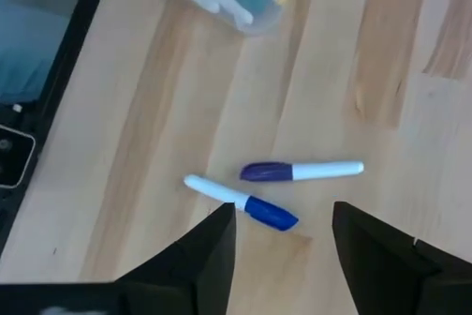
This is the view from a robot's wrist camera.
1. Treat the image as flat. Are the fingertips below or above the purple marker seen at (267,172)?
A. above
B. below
B
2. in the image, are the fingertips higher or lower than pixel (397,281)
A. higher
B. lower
A
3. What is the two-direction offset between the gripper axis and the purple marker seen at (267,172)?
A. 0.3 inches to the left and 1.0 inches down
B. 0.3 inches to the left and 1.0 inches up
A
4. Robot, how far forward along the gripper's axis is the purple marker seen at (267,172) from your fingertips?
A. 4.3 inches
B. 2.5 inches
A
